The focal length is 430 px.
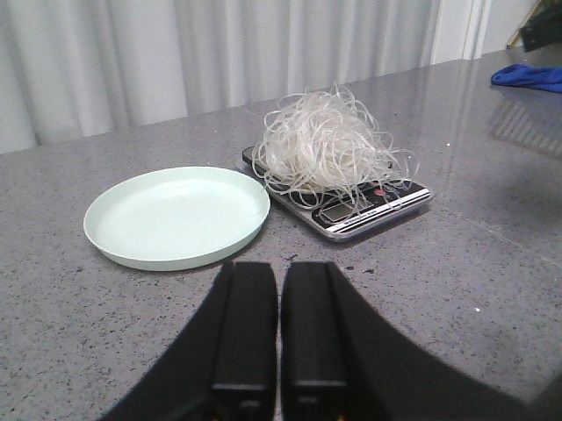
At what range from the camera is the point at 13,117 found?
0.618 meters

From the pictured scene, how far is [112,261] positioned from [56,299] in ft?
0.186

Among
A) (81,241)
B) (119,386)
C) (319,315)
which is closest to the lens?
(319,315)

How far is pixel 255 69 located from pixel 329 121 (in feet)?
1.489

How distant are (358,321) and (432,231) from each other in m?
0.379

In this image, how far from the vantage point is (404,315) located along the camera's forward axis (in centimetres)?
33.3

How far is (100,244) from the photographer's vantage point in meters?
0.401

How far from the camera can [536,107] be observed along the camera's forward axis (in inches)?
31.27

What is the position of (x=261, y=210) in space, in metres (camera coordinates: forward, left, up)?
(0.451, 0.021, -0.020)

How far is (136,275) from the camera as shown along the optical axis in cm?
37.8

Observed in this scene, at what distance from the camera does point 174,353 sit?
2.98 inches

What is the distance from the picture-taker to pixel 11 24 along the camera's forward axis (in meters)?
0.585

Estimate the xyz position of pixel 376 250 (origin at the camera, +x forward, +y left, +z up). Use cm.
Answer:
(40.7, -8.9, -5.6)

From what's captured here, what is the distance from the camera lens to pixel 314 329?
0.088 meters

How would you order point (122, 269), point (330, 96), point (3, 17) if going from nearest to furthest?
point (122, 269)
point (330, 96)
point (3, 17)

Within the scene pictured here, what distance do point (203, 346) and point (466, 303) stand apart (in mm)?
318

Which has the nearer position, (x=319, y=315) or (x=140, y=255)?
(x=319, y=315)

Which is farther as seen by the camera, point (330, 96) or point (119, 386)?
point (330, 96)

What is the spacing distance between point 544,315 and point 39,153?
2.088 ft

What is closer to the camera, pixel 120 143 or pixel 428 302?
pixel 428 302

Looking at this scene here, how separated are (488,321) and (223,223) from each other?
0.835 ft

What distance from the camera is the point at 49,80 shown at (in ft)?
2.106

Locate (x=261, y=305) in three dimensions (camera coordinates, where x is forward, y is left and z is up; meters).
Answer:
(0.093, 0.004, -0.025)
